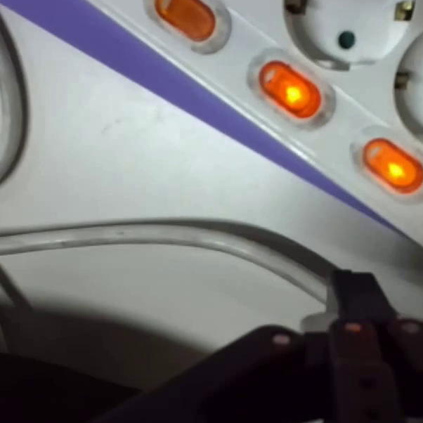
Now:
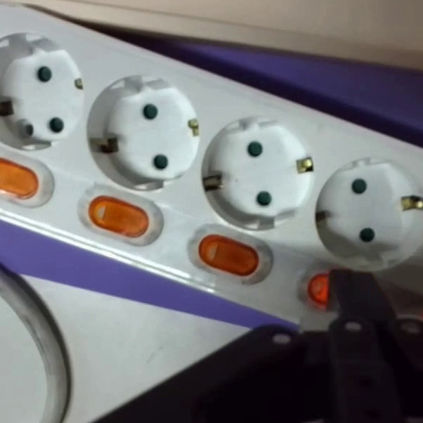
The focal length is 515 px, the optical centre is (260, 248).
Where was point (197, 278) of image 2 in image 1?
[148, 29]
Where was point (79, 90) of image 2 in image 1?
out of view
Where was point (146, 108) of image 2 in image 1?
out of view
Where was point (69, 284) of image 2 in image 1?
[39, 22]
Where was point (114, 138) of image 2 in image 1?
out of view
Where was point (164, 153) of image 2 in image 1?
out of view
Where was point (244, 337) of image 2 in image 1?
on the gripper
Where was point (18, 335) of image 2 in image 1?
out of view
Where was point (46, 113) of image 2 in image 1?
out of view
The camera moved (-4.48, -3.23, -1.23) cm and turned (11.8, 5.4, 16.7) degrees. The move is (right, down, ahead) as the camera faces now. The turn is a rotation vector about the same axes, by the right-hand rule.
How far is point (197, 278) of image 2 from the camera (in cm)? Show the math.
Same point in image 1: (148, 29)
Lens distortion: small
Without the rotation = (148, 29) rotated by (-11.8, -5.4, -16.7) degrees = (62, 186)
Disparity in x = 62 - 197 = -135 px
Pixels from centre = 62 - 260 = -198 px
Depth = (focal length * move right - pixels from centre * move ahead) / disparity = (515 * (-4.48) - (-198) * (-1.23)) / (-135) = (-2307.2 - 243.54) / (-135) = -2550.74 / (-135) = 18.9 cm
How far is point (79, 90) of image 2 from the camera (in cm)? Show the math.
Same point in image 1: out of view, so can't triangulate
Depth: about 19.2 cm
